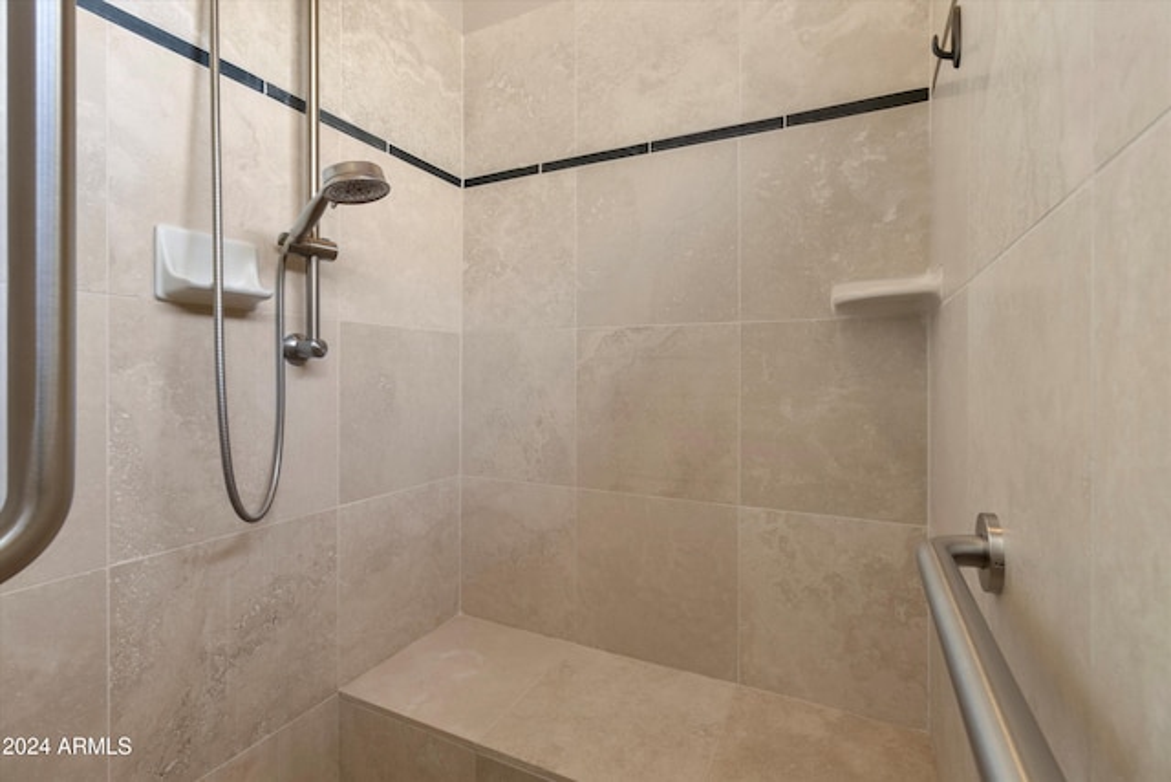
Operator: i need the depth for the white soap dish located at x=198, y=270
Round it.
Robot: Approximately 77 centimeters.
